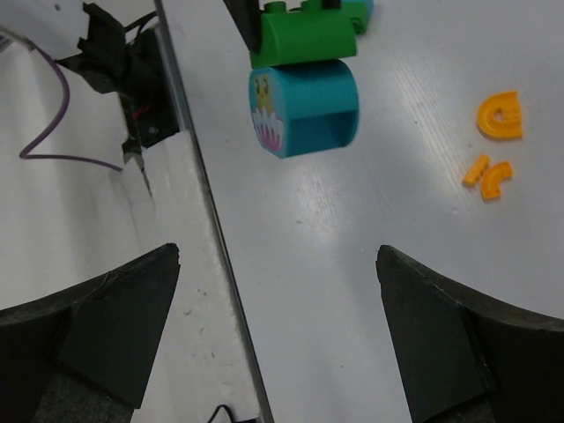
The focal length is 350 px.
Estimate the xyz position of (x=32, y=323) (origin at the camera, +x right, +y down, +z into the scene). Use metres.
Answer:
(-0.051, 0.023, 0.068)

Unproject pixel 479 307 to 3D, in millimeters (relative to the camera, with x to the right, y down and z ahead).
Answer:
(44, 23, 80)

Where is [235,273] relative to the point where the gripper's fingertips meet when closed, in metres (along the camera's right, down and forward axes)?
(-0.066, 0.066, 0.312)

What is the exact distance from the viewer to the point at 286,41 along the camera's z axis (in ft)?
0.41

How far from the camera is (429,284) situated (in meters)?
0.10

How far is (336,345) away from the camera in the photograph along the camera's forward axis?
0.40m

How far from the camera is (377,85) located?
0.42m

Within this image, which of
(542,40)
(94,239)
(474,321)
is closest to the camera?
(474,321)

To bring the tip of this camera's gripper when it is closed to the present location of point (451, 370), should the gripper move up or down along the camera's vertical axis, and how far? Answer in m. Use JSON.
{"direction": "down", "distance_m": 0.020}

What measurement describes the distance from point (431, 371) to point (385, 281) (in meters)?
0.05

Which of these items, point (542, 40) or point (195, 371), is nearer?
point (542, 40)

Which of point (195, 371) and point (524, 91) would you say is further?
point (195, 371)

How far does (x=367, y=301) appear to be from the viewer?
1.278 ft

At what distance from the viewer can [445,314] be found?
84mm

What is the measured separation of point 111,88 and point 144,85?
0.169 feet

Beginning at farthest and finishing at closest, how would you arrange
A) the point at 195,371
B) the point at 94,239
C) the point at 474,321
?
the point at 94,239 > the point at 195,371 > the point at 474,321

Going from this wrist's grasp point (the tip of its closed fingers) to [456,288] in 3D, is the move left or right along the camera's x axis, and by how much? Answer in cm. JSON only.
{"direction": "right", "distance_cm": 5.2}

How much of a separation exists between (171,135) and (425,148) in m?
0.36

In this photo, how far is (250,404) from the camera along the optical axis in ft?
1.39

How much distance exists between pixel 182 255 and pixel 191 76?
0.28 meters

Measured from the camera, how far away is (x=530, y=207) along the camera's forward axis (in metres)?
0.34

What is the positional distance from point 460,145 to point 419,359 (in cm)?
32.7

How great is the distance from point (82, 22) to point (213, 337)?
16.55 inches

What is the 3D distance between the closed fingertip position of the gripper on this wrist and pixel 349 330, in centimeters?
28.1

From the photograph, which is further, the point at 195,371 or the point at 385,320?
the point at 195,371

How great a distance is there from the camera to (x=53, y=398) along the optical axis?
73 mm

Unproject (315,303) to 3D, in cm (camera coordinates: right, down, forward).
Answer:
(3.1, 11.2, 41.3)
